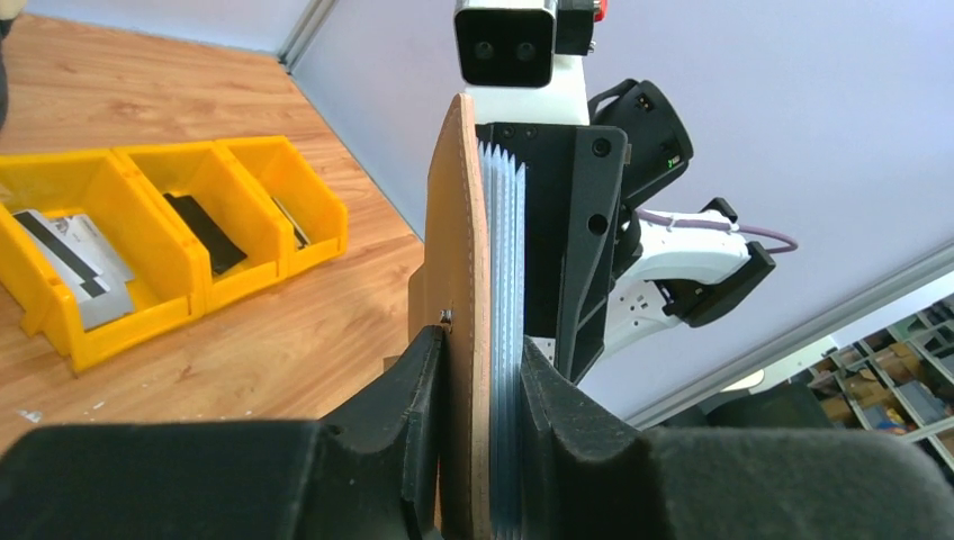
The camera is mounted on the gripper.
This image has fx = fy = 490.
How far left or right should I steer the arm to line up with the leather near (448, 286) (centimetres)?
1.0cm to the left

